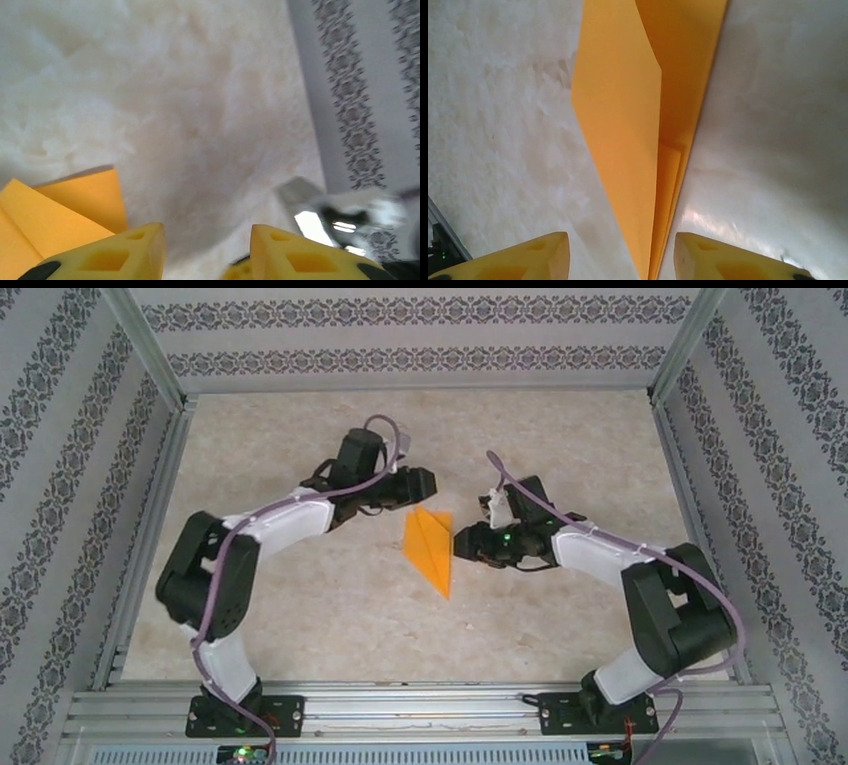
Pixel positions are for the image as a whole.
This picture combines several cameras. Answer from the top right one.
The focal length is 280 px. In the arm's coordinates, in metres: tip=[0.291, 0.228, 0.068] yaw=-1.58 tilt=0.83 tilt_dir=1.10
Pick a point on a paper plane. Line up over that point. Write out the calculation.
Paper plane: at (642, 102)
Spot straight below the gripper: (705, 204)
Offset right in the image: about -0.036 m
Offset up in the image: about 0.049 m
Image right, in the arm's axes = (cos(yaw), sin(yaw)) = (cos(-1.58), sin(-1.58)) = (-0.009, -1.000)
Image up, in the arm's axes = (-sin(yaw), cos(yaw)) = (1.000, -0.009)
Move = offset right * image right + offset up * image up = -0.036 * (-0.009, -1.000) + 0.049 * (1.000, -0.009) = (0.049, 0.036) m
New position = tip + move = (0.291, 0.228) + (0.049, 0.036) = (0.340, 0.264) m
Length of the move = sqrt(0.049^2 + 0.036^2) = 0.061 m
Lined up before moving (within 0.02 m)? 0.061 >= 0.02, so no
